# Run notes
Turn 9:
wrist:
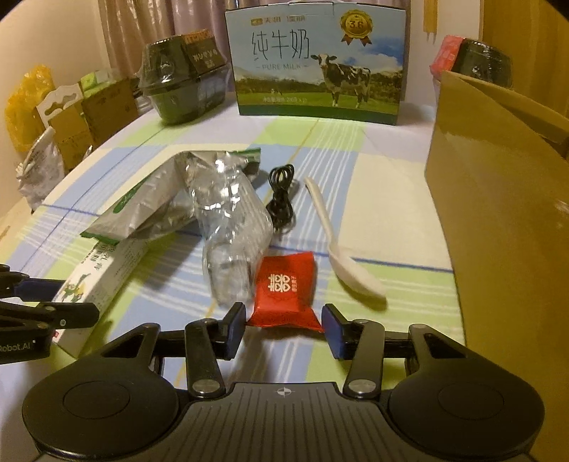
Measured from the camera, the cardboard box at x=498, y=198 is 5 inches away.
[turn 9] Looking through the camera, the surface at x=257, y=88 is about 15 inches away.
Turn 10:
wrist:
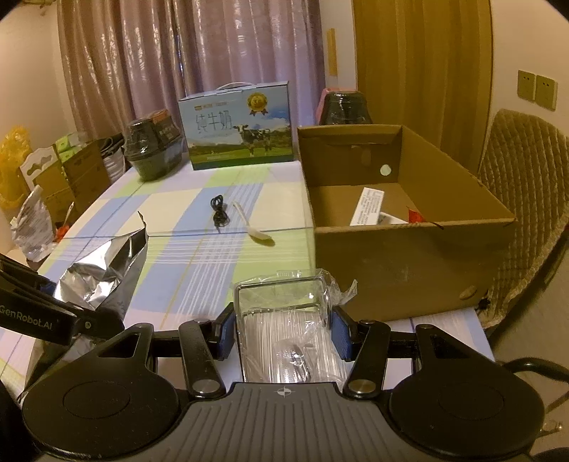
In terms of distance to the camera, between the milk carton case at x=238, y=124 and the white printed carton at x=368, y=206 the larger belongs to the milk carton case.
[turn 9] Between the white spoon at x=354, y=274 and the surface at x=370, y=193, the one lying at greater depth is the surface at x=370, y=193.
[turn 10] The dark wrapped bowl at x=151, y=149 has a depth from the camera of 23 inches.
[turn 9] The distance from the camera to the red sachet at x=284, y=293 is 6 inches.
